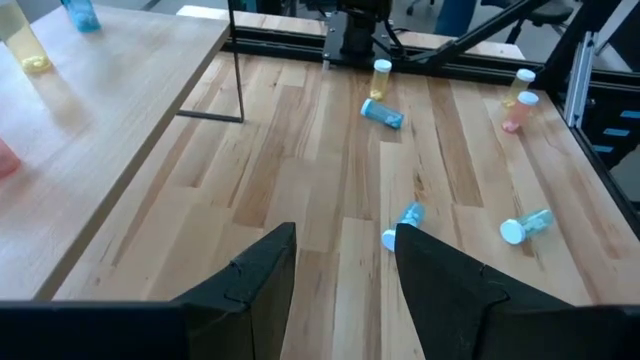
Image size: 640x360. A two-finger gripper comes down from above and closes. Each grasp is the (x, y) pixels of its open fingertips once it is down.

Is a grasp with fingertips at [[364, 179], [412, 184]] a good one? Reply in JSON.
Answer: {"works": false, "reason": "misses"}

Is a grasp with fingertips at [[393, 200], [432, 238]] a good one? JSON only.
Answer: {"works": true}

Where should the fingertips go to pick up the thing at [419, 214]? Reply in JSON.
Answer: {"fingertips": [[406, 205], [412, 231]]}

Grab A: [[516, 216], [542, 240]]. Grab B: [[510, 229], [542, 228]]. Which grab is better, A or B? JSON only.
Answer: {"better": "A", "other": "too_narrow"}

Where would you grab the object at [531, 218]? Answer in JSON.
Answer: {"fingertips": [[512, 215], [541, 242]]}

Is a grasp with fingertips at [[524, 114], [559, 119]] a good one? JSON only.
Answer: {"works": false, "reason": "finger_hits_object"}

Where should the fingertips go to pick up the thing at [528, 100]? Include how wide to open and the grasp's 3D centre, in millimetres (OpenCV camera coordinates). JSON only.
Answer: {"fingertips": [[503, 108], [534, 118]], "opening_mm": 45, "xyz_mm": [300, -106, 491]}

